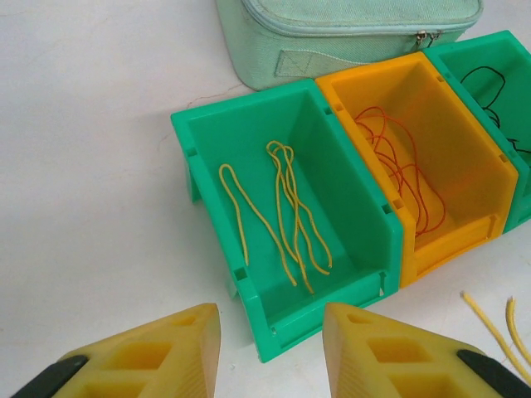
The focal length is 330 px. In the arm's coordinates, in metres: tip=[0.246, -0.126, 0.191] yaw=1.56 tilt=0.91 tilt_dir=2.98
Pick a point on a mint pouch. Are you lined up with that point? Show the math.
Mint pouch: pixel (332, 37)
Going straight down, the gripper lands at: (229, 341)
Error right in the picture ≈ 0.076 m
Error up in the picture ≈ 0.248 m
Picture right, in the arm's axes = (cos(yaw), sin(yaw)) = (cos(1.56), sin(1.56)) = (0.011, 1.000)
Picture up, in the arm's axes = (-sin(yaw), cos(yaw)) = (-1.000, 0.011)
Move = error right · picture right + error up · picture up = 0.076 · (0.011, 1.000) + 0.248 · (-1.000, 0.011) = (-0.247, 0.079) m
Target = tip + move = (0.246, -0.126) + (-0.247, 0.079) = (-0.001, -0.047) m
Length of the move = √((-0.247)² + 0.079²) = 0.259 m
Lined up (within 0.02 m)? 0.259 ≥ 0.02, so no
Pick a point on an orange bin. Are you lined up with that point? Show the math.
Orange bin: pixel (489, 166)
Going straight down, the gripper lands at: (229, 341)
Error right in the picture ≈ 0.207 m
Error up in the picture ≈ 0.131 m
Picture right, in the arm's axes = (cos(yaw), sin(yaw)) = (cos(1.56), sin(1.56)) = (0.011, 1.000)
Picture up, in the arm's axes = (-sin(yaw), cos(yaw)) = (-1.000, 0.011)
Move = error right · picture right + error up · picture up = 0.207 · (0.011, 1.000) + 0.131 · (-1.000, 0.011) = (-0.129, 0.208) m
Target = tip + move = (0.246, -0.126) + (-0.129, 0.208) = (0.117, 0.082) m
Length of the move = √((-0.129)² + 0.208²) = 0.245 m
Lined up (within 0.02 m)? 0.245 ≥ 0.02, so no
